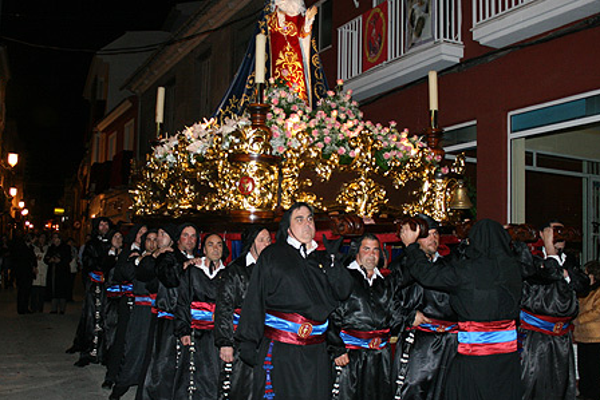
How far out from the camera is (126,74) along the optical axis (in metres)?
30.8

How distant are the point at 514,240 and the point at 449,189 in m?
1.26

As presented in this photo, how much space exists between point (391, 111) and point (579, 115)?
3.91 metres

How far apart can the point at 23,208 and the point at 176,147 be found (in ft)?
172

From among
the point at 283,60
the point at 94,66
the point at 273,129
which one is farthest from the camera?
the point at 94,66

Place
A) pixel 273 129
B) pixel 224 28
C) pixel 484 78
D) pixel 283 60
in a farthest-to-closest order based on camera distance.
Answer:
pixel 224 28
pixel 484 78
pixel 283 60
pixel 273 129

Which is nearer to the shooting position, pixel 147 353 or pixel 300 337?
pixel 300 337

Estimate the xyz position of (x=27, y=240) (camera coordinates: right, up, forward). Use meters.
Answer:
(-7.18, -1.06, 16.87)

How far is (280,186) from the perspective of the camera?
249 inches

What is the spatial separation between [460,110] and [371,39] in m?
2.19

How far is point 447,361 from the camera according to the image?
5566 millimetres

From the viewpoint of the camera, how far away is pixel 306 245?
4.80 metres

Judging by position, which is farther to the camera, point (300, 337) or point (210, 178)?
point (210, 178)

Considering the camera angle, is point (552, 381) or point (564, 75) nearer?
point (552, 381)

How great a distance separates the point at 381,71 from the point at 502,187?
2926mm

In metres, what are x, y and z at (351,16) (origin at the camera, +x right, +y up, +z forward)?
(1.05, 3.76, 13.29)

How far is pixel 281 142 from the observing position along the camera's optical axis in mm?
6365

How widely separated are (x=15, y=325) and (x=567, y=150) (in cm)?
1101

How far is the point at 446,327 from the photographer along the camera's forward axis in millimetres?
5617

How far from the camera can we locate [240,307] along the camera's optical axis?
538 cm

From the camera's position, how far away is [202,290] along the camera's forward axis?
5915 mm

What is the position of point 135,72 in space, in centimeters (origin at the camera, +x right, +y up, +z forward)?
(-628, 487, 2460)

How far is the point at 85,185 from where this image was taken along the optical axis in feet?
131
